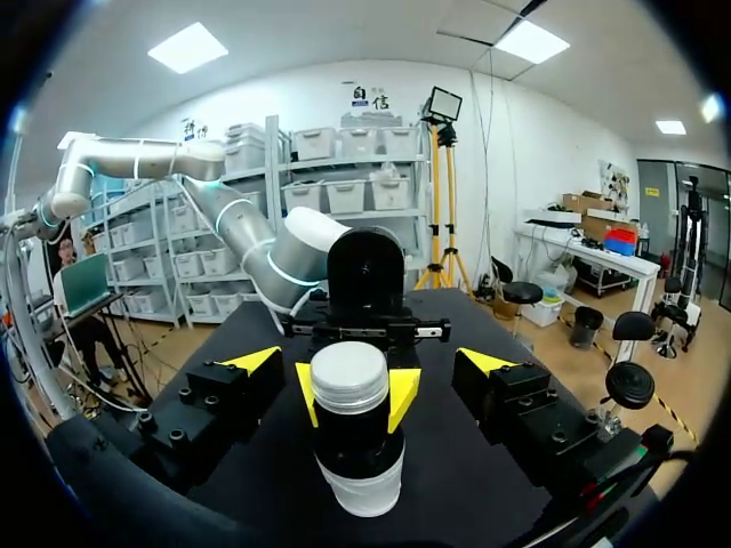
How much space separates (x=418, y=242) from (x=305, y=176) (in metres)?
1.185

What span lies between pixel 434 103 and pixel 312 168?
1135 millimetres

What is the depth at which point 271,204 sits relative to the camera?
1644 mm

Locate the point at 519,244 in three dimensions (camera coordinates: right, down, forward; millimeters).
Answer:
(1625, -269, 2277)

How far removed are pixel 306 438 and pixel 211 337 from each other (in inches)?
14.54

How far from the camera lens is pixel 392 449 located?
4.84 inches

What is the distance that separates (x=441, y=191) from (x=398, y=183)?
71.7cm

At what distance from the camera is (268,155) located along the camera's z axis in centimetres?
153.2

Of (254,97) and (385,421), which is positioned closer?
(385,421)

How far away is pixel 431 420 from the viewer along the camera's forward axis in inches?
10.56

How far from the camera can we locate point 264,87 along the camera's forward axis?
5.840 feet

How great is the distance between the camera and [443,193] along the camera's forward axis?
2148 mm

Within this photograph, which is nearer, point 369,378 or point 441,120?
point 369,378

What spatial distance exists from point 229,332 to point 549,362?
182.8 cm

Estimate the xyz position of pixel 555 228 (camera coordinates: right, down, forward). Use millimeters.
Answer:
(1571, -345, 1585)

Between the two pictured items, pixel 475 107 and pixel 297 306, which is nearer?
pixel 297 306

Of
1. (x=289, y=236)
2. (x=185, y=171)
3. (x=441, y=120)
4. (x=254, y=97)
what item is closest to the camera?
(x=289, y=236)

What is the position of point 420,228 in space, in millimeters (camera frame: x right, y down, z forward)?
(437, -355, 2062)

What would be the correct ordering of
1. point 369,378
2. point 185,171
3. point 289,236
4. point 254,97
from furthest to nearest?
point 254,97
point 185,171
point 289,236
point 369,378

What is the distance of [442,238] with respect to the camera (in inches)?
89.08

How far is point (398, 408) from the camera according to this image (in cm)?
11.8

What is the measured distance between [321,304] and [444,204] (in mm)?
2181

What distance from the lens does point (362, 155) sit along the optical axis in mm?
1651
